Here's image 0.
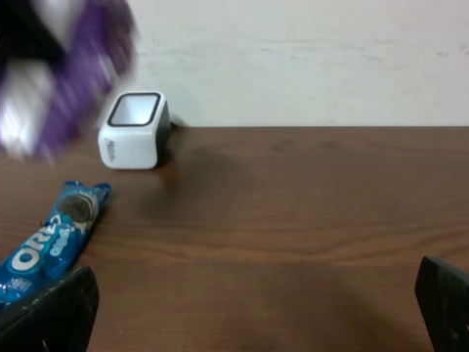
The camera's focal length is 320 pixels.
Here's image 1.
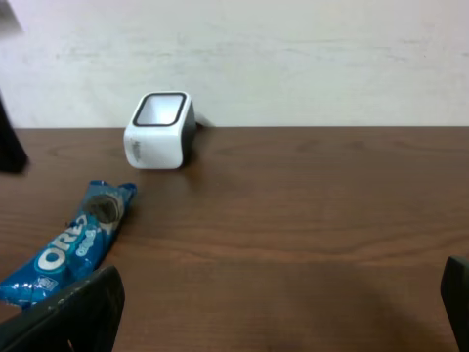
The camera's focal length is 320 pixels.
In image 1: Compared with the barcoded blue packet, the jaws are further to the right in the image.
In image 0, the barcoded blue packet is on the left.
